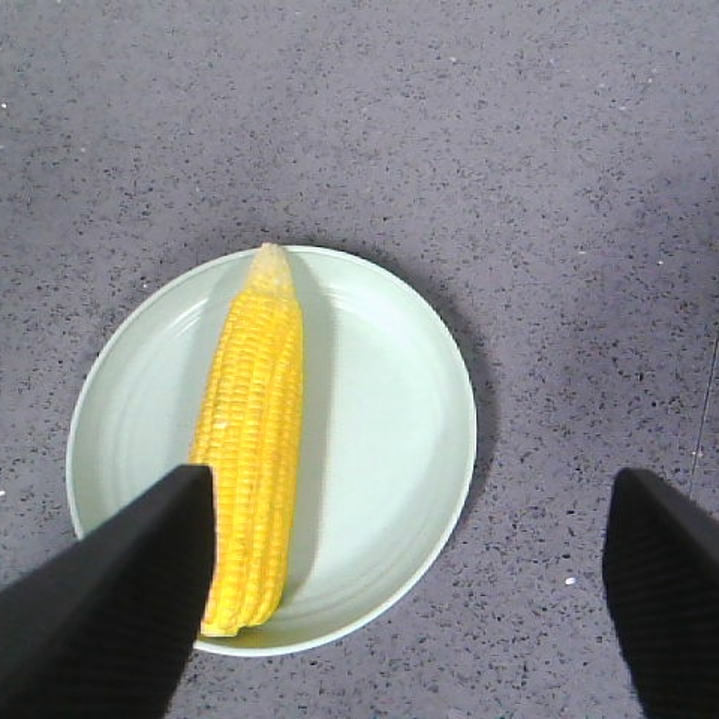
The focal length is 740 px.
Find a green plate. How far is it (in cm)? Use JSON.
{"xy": [388, 456], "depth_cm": 36.0}
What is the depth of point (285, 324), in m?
0.35
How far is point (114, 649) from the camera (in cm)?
8.2
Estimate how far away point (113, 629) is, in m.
0.08
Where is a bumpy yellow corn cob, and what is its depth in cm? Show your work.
Position in the image: (247, 426)
Edge pixels: (232, 634), (258, 250)
Apparent size = sqrt((258 - 232)^2 + (634 - 250)^2) = 385 px
True size ≈ 17.8 cm
Distance from the camera = focal length * true size / apparent size = 740 * 17.8 / 385 = 34.2 cm
